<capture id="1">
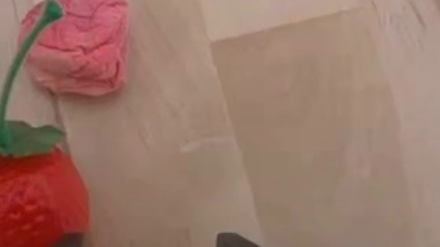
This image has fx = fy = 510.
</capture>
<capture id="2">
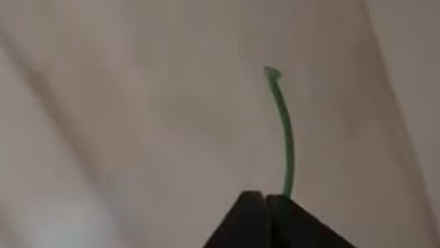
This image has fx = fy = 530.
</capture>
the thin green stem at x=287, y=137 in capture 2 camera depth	0.201 m
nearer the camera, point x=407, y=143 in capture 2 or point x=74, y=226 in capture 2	Point x=407, y=143 in capture 2
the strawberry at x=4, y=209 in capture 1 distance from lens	0.101 m
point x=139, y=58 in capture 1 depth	0.146 m
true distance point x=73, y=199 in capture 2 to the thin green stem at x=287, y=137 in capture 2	0.115 m
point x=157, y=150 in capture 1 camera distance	0.142 m
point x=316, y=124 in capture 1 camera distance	0.154 m
